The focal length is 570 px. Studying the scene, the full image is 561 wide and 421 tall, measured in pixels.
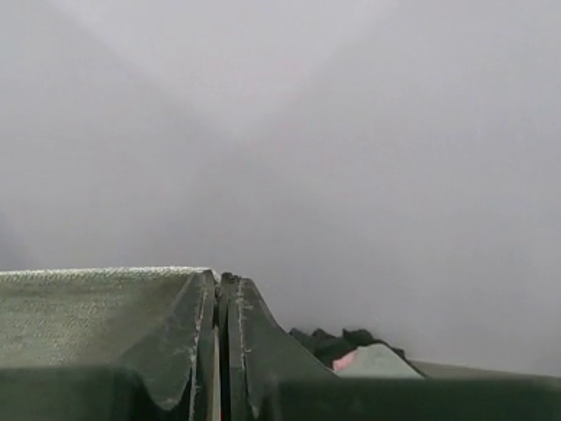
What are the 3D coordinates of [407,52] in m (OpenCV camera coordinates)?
(0.148, -0.186, 0.683)

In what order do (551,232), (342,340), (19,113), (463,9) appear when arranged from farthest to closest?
(342,340)
(19,113)
(551,232)
(463,9)

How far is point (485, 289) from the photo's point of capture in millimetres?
838

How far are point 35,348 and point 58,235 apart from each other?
0.866 m

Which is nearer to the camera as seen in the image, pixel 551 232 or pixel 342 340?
pixel 551 232

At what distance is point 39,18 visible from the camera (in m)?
0.759

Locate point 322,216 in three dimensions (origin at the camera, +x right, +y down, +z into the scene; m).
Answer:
(0.059, 0.010, 0.834)

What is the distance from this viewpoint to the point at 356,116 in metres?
0.738

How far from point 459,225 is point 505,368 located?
0.916 ft

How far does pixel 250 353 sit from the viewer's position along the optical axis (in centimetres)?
8.8

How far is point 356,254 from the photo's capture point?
0.855m

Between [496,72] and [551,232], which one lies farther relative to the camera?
[551,232]

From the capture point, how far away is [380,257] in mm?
849

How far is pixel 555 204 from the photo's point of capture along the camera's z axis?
74.4 centimetres

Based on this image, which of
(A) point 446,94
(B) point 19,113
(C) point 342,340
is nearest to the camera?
(A) point 446,94

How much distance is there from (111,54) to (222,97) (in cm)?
16.6

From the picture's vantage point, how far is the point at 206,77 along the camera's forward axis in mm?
754

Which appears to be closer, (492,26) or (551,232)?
(492,26)

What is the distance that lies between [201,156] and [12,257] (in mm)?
476

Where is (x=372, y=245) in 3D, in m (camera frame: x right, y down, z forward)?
(0.134, 0.052, 0.841)

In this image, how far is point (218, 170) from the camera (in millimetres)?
829

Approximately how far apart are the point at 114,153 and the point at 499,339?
654 millimetres

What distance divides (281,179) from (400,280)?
23.7cm
